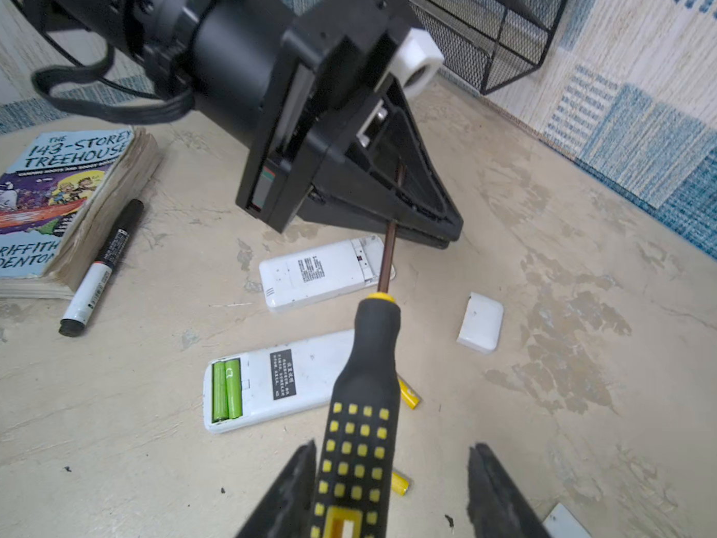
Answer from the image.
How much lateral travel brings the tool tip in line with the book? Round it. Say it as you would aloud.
Left by thirteen inches.
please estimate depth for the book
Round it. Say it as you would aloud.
Twelve inches.
